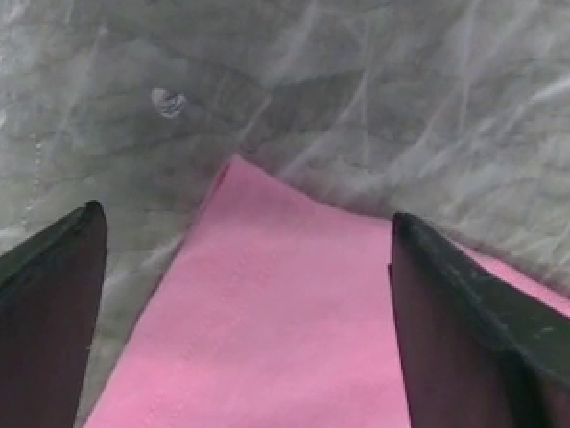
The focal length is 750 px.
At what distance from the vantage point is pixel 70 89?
15.2cm

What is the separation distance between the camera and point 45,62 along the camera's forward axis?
0.486 ft

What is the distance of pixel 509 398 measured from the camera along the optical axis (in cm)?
7.6

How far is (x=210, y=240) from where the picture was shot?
0.18 meters

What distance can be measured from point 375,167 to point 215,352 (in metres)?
0.06

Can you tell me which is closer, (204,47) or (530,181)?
(204,47)

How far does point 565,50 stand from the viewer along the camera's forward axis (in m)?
0.17

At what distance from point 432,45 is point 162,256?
3.11 inches

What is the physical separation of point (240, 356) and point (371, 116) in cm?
7.4

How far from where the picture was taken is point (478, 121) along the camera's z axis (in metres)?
0.17

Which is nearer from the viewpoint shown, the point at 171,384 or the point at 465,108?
the point at 465,108

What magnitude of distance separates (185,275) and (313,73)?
59 mm

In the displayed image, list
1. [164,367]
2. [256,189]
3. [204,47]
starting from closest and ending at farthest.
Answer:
1. [204,47]
2. [256,189]
3. [164,367]

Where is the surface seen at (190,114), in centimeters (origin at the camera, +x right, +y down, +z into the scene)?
(-2.0, -2.2, 16.0)

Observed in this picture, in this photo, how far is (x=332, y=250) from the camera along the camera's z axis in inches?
7.34

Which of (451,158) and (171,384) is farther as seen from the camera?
(171,384)

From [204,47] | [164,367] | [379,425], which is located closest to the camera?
[204,47]

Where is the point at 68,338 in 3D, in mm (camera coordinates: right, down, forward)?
(-36, 20, 125)

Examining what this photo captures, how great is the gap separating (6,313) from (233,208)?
0.271 feet

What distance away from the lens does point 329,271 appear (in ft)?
0.62

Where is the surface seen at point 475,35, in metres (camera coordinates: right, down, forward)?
(0.041, -0.039, 0.161)

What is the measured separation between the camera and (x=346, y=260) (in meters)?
0.19

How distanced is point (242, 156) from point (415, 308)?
0.193 ft
